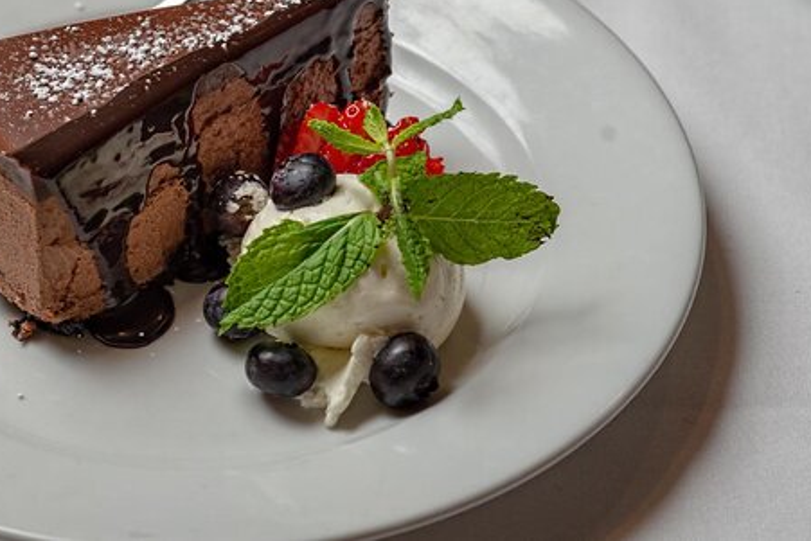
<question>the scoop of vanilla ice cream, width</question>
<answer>To grasp the scoop of vanilla ice cream, the gripper must open about 6.0 cm.</answer>
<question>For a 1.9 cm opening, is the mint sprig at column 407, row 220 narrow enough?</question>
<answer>no</answer>
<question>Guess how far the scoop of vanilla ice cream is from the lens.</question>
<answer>The distance between the lens and the scoop of vanilla ice cream is 54.8 cm.</answer>
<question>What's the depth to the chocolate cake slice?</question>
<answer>The chocolate cake slice lies at roughly 57.5 cm from the camera.</answer>
